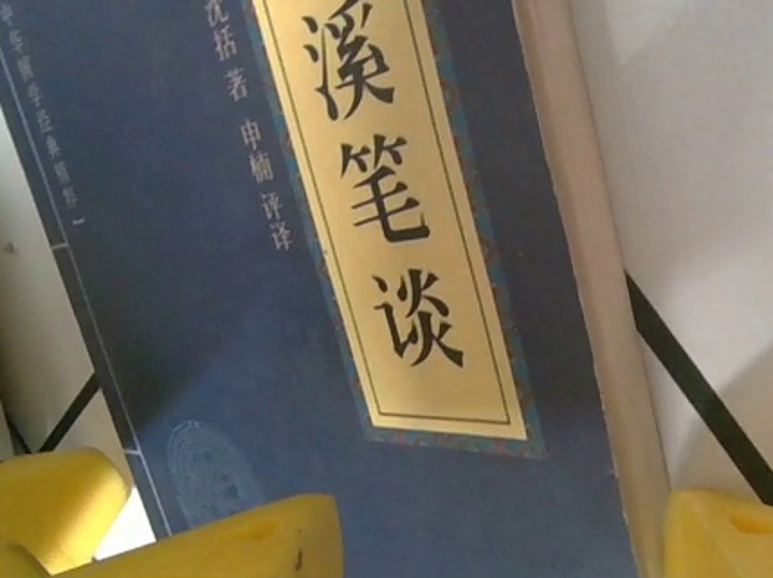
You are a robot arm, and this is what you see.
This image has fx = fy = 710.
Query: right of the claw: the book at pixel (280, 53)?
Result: no
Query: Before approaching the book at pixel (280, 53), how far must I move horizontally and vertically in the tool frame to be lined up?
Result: Go 32 millimeters to the left and 54 millimeters up.
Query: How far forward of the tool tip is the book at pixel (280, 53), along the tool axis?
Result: About 37 millimeters along the axis.
